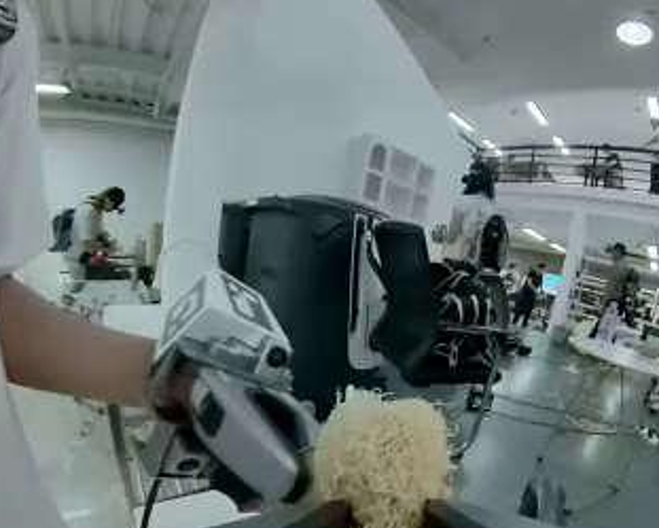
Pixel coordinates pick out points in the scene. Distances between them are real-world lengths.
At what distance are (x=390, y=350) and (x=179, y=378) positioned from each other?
1.250 metres

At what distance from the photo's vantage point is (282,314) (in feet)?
4.810

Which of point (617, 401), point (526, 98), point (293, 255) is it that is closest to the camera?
point (293, 255)

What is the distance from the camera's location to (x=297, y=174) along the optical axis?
2816 millimetres

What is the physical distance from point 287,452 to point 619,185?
23.837 ft

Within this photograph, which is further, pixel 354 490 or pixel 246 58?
pixel 246 58

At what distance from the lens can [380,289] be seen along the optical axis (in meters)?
1.644

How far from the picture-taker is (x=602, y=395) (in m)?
2.164

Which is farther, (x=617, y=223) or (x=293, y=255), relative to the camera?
(x=617, y=223)

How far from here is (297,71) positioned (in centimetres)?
266.3

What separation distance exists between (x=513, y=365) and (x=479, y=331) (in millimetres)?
2350

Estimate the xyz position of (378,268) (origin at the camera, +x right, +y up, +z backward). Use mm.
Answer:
(244, -17, -1632)

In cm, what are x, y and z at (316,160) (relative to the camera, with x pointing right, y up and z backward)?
(-12.2, 91.7, -291.0)

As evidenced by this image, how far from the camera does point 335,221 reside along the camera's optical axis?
57.65 inches

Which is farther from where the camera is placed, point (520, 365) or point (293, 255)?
point (520, 365)

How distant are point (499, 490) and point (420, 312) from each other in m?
0.854

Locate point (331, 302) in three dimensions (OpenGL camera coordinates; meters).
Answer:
(0.008, -0.179, -1.535)

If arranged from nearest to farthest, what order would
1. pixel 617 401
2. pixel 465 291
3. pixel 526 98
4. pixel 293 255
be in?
pixel 465 291, pixel 293 255, pixel 617 401, pixel 526 98

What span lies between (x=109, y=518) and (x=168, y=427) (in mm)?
1400

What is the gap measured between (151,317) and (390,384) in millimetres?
1353

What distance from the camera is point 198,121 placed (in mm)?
1590

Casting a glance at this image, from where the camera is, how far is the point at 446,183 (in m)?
3.969

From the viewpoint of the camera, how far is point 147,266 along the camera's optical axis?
2474 millimetres
